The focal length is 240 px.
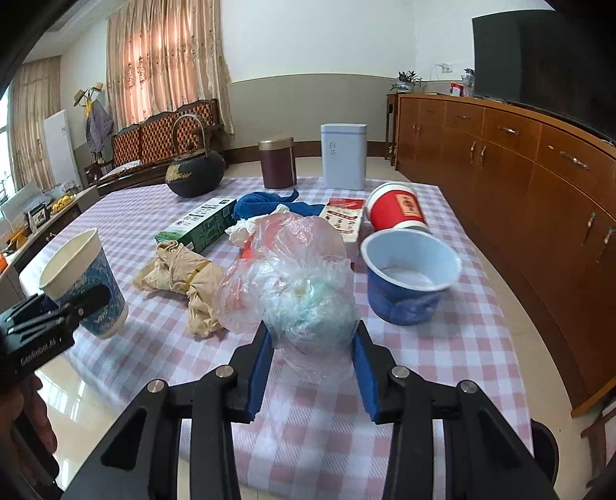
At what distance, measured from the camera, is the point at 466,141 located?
93.3cm

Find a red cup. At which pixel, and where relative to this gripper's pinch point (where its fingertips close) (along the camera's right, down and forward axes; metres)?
(397, 209), offset (0.092, -0.096, 0.108)

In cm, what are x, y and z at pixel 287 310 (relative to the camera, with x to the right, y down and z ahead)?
(-1.0, 1.9, 9.7)

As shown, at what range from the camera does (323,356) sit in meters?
0.101

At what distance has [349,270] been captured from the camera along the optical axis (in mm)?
113

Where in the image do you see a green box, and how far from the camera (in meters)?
[199, 222], 0.279 meters

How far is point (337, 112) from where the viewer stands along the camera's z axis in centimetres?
211.8

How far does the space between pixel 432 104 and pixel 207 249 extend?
1.651m

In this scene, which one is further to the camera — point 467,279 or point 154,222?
point 154,222

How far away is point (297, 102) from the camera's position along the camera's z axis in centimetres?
204.6

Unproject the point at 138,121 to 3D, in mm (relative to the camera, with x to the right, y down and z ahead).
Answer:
(-2101, -1761, 1905)

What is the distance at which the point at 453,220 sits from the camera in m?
0.326

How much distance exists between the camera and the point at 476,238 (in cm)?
101.5

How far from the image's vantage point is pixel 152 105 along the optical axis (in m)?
1.805

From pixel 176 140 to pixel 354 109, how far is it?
225.7 cm

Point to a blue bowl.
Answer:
(409, 281)

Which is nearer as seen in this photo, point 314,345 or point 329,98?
point 314,345

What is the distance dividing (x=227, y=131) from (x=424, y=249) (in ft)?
8.651

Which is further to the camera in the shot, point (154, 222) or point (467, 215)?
point (467, 215)

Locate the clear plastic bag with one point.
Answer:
(297, 284)

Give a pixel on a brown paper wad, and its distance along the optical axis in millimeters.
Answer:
[184, 277], 206 millimeters

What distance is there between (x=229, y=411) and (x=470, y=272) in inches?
10.64
